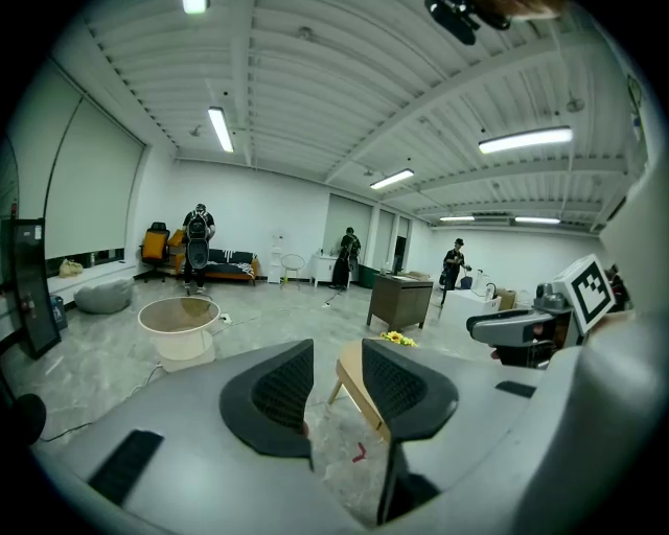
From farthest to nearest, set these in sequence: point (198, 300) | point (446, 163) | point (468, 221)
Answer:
point (468, 221) > point (446, 163) > point (198, 300)

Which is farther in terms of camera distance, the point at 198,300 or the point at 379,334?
the point at 379,334

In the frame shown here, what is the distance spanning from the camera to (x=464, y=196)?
10.774 feet

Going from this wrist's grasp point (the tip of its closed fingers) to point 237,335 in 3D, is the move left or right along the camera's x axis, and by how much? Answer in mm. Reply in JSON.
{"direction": "left", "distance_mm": 1064}

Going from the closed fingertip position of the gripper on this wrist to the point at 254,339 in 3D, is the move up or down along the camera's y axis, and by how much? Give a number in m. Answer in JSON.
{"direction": "down", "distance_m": 0.707}

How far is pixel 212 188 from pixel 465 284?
23.852 ft

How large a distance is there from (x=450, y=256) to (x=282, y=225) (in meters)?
3.94

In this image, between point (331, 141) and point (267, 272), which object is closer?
point (331, 141)

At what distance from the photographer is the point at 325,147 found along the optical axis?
258.1 cm

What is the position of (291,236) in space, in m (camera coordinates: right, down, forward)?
(-1.220, -0.702, 3.805)

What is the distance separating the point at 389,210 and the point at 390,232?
752 mm

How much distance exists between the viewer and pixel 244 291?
8.786 ft

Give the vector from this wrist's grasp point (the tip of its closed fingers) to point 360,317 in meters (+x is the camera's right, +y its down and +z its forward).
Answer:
(0.312, 0.786, 2.325)

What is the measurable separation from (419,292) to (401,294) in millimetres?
383

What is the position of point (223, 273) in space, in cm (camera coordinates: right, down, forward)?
(-233.7, 17.1, 273.4)

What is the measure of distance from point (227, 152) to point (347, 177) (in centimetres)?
299.8

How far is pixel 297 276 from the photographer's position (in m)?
3.84

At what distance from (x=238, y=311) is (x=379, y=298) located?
1902 mm

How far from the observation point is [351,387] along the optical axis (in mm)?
625

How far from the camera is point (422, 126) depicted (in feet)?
5.29

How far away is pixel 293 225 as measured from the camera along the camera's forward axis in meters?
3.79

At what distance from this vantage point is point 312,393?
0.93 metres

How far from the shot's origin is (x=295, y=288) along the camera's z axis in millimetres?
3401

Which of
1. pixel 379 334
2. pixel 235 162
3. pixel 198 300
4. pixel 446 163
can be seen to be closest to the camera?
pixel 198 300

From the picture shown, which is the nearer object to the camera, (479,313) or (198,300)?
(198,300)

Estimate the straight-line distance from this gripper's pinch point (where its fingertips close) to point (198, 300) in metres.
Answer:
1.59

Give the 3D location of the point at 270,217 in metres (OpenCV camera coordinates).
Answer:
(-1.681, -1.132, 3.535)
